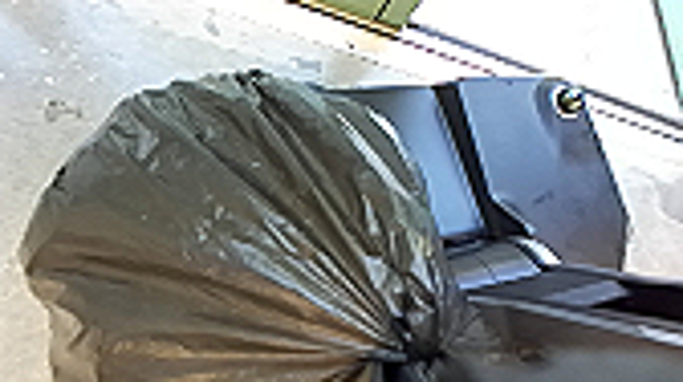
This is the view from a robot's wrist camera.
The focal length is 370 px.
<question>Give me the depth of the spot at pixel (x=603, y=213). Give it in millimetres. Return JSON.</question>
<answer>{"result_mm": 568}</answer>
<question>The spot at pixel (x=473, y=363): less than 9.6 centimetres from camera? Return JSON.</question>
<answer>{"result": false}</answer>
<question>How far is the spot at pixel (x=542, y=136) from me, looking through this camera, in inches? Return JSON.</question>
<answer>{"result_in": 22.8}</answer>
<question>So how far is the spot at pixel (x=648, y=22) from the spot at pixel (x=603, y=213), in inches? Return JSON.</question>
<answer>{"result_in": 38.8}</answer>
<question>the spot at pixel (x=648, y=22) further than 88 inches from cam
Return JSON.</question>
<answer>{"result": false}</answer>
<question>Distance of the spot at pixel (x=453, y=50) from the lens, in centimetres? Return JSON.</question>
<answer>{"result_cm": 92.0}</answer>
